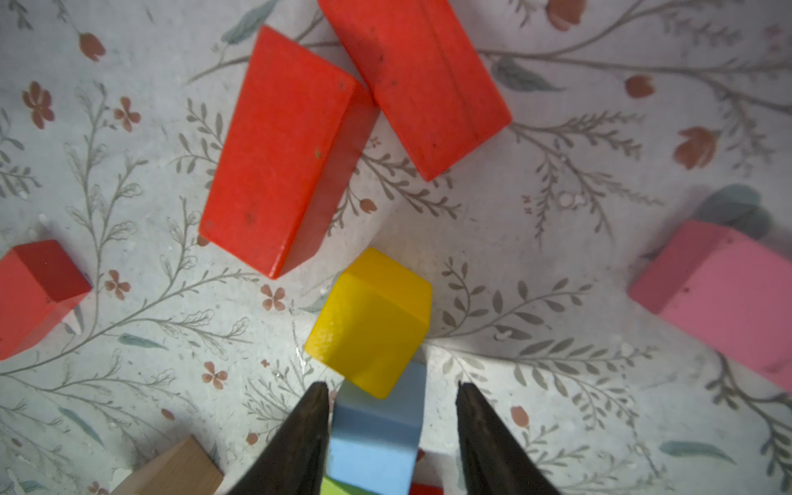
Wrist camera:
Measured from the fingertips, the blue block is 0.01 metres away.
